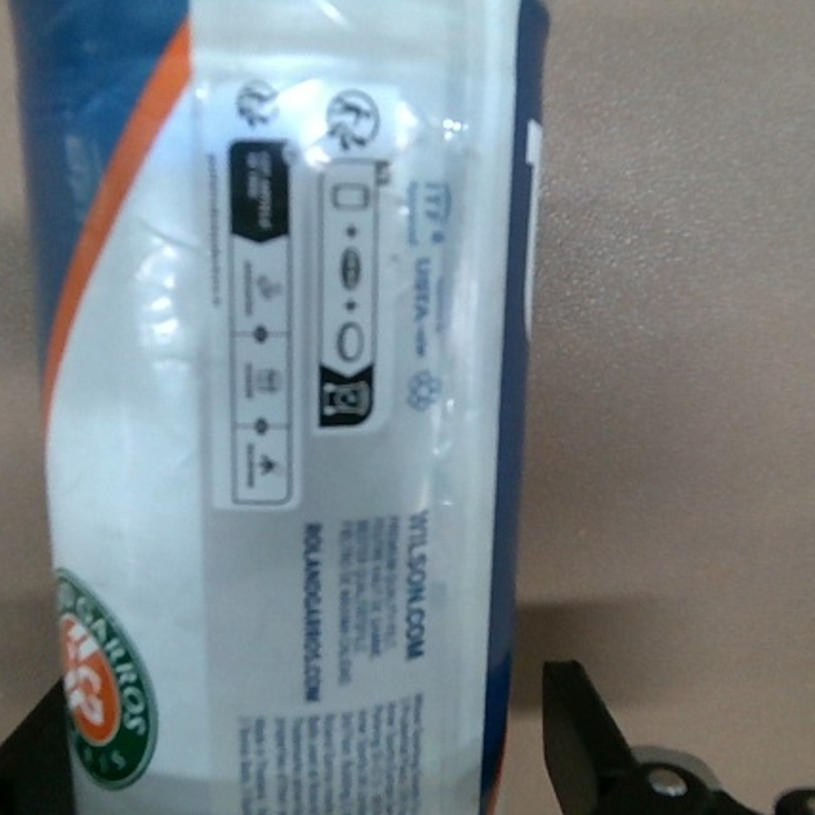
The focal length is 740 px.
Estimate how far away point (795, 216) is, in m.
0.14
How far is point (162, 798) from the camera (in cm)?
9.5
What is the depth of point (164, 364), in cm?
8.4
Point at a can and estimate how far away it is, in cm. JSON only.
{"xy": [284, 139], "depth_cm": 7.9}
